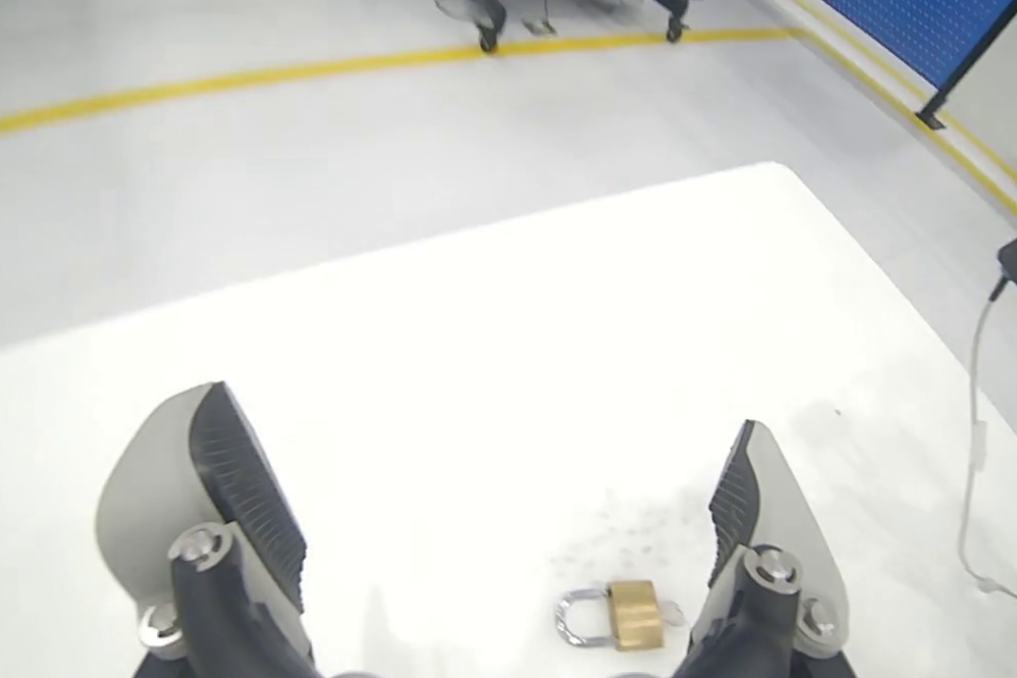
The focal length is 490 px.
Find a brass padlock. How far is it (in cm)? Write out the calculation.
Pixel: (639, 617)
Endpoints: (620, 581), (620, 649)
Size in the image = 649 - 581 = 68 px
Real size ≈ 4.4 cm
Distance from the camera = focal length · real size / size in the image = 490 · 4.4 / 68 = 31.7 cm
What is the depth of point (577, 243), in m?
0.496
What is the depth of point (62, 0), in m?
1.569
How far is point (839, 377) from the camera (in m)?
0.487
